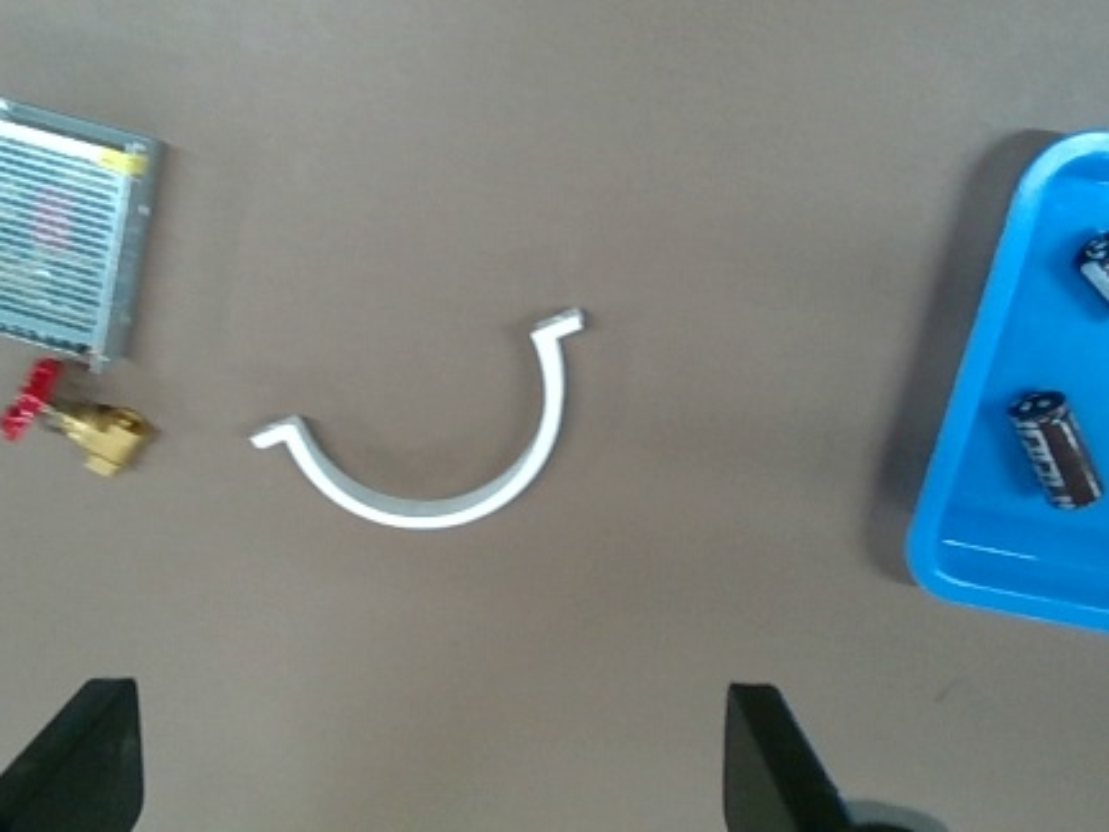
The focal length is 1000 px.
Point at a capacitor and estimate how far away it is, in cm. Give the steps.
Location: (1041, 416)
Edges: (1030, 392), (1082, 506)
Apparent span = sqrt((1082 - 1030)^2 + (506 - 392)^2) = 125 px
Real span: about 6.8 cm
Depth = focal length * real span / apparent span = 1000 * 6.8 / 125 = 54.4 cm
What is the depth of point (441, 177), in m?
0.546
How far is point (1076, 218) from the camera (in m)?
0.528
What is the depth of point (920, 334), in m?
0.552
